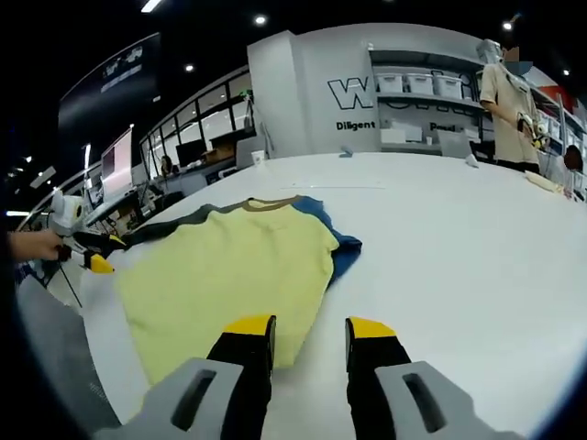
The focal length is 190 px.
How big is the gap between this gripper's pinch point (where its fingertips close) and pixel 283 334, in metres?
0.041

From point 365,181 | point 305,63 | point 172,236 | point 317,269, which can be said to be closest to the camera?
point 317,269

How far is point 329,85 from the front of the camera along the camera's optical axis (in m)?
2.112

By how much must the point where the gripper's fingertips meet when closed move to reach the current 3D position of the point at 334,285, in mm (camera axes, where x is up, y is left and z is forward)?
(-1, -19, 61)

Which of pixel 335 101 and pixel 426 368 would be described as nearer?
pixel 426 368

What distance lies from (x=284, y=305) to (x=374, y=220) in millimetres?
196

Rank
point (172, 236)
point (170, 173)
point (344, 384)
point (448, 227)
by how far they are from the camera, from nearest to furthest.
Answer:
point (344, 384)
point (448, 227)
point (172, 236)
point (170, 173)

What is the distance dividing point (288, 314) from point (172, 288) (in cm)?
17.1

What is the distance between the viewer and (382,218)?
29.5cm

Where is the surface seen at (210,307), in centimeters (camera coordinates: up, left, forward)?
(-8.3, 10.0, 17.7)

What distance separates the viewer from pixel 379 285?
0.580 feet

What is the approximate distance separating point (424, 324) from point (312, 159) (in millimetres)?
909

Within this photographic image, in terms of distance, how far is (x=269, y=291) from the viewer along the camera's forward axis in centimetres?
19.2

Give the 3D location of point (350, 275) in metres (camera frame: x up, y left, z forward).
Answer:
(-0.049, -0.049, 0.197)

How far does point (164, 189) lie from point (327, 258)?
3261 mm

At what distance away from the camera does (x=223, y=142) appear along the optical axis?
132.24 inches

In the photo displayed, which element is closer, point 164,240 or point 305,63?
point 164,240

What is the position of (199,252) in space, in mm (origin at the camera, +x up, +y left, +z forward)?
(-37, 168, 278)

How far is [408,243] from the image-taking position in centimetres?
22.6

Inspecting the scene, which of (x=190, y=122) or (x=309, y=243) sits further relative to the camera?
(x=190, y=122)

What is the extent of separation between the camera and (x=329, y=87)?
212.9cm

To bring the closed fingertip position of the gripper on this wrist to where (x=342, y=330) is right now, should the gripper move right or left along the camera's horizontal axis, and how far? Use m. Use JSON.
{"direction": "right", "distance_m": 0.020}

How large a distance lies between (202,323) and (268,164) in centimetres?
96.2

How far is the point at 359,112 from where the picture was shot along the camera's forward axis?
85.64 inches

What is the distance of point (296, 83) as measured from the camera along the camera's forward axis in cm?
202.1

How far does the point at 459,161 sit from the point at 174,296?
41.95 inches

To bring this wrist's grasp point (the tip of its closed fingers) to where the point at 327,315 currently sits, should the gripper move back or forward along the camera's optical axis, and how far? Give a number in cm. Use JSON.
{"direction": "forward", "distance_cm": 2.9}
